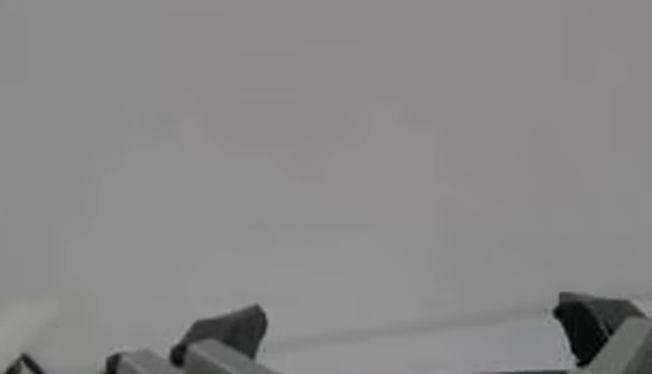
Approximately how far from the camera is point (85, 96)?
658mm

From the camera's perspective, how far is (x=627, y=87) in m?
0.61

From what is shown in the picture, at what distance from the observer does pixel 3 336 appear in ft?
1.06

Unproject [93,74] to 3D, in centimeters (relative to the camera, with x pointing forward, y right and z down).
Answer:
(65.3, -20.8, -10.2)

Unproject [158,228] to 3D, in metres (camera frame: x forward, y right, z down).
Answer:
(0.685, -0.156, 0.038)

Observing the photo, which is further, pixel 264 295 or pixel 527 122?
pixel 264 295

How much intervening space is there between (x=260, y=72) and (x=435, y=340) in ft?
0.97

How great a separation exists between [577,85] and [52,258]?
51.6cm

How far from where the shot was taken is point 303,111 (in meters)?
0.64

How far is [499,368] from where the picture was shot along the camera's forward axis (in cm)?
59.6

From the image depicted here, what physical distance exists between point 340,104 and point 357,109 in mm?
16

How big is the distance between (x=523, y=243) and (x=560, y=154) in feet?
0.30

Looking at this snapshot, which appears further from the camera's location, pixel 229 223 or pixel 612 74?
pixel 229 223

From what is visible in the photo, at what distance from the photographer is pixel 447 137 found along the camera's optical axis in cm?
63.8

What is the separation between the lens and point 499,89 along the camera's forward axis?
0.62 m

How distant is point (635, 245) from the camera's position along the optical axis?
65.3 cm

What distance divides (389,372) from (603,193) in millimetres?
253

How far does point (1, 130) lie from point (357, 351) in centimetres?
38.7

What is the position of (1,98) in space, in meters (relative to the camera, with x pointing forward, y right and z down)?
(0.665, -0.295, -0.082)

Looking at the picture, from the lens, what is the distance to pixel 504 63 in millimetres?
616
